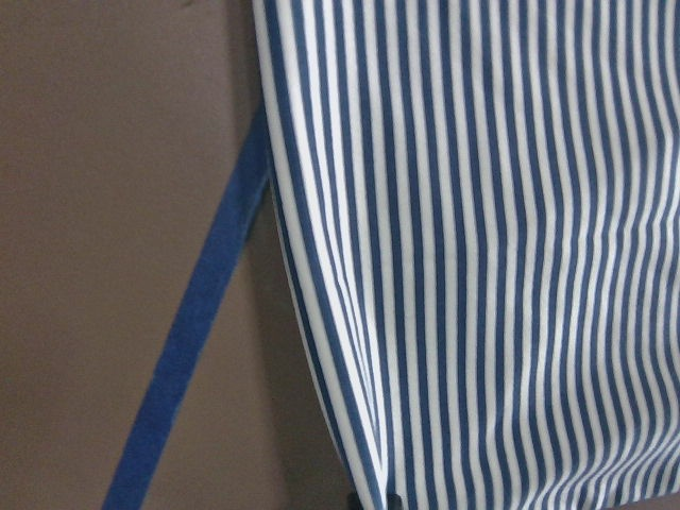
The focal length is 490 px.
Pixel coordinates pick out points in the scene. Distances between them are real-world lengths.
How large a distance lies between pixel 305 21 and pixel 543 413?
0.505 ft

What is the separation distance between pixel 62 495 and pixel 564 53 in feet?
0.657

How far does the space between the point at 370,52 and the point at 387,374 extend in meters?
0.099

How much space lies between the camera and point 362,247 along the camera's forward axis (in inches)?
5.91

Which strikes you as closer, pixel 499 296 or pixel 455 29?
pixel 455 29

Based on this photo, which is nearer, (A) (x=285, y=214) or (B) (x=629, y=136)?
(A) (x=285, y=214)

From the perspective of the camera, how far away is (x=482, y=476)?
17.7 centimetres

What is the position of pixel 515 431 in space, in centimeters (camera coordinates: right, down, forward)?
(6.3, 6.3, 17.8)

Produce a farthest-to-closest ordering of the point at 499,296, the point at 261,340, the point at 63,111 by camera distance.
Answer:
the point at 499,296 → the point at 261,340 → the point at 63,111

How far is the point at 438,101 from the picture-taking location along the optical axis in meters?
0.147

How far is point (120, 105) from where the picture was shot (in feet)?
0.401

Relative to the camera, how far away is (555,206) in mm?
164

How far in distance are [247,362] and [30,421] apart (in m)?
0.058

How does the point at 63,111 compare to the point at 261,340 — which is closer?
the point at 63,111

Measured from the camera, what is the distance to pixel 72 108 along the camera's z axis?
11.9 centimetres

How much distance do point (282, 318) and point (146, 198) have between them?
0.163 ft

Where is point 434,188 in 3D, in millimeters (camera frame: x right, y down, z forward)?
(29, -21, 153)

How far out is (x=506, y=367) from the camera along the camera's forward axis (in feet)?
0.561

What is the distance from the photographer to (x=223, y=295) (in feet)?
0.453

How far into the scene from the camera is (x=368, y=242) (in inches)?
5.93

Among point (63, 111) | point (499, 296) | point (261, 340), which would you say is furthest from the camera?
point (499, 296)

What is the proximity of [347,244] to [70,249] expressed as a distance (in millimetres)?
74

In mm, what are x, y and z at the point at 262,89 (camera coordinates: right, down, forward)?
(-20, -44, 129)
